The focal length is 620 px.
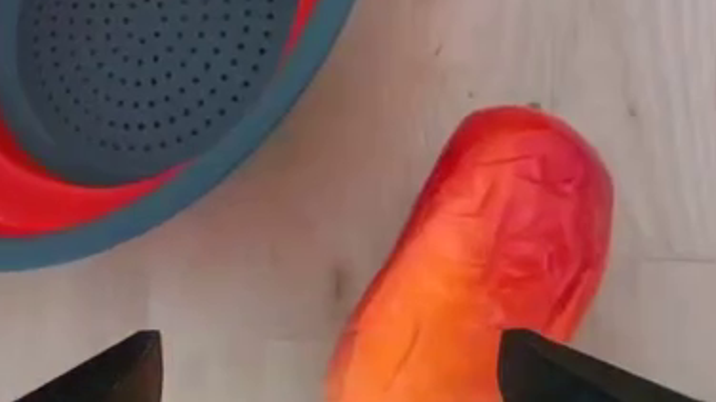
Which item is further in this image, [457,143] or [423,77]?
[423,77]

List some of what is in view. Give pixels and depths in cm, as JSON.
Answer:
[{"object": "long fruit", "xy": [473, 315], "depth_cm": 16.0}, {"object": "red colander", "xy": [39, 58], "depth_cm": 23.6}]

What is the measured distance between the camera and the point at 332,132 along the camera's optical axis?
0.227 meters

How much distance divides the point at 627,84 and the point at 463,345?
109 mm

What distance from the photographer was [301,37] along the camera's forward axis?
0.144 meters

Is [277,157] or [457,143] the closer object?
[457,143]

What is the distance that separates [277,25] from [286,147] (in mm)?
44

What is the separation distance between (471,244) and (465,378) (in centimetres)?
3.4

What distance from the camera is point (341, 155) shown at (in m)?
0.225

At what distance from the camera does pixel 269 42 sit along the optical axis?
22.7 centimetres

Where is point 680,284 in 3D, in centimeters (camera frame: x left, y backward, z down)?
(-9.7, -20.2, 2.6)

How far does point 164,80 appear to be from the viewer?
0.228 m

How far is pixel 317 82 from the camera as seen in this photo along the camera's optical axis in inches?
9.10

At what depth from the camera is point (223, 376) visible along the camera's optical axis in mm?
218

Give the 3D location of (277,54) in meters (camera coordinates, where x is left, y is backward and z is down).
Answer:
(0.030, -0.227, -0.053)

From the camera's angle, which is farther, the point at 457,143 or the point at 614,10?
the point at 614,10

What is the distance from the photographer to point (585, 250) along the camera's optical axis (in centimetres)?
16.6

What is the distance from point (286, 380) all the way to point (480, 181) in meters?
0.101
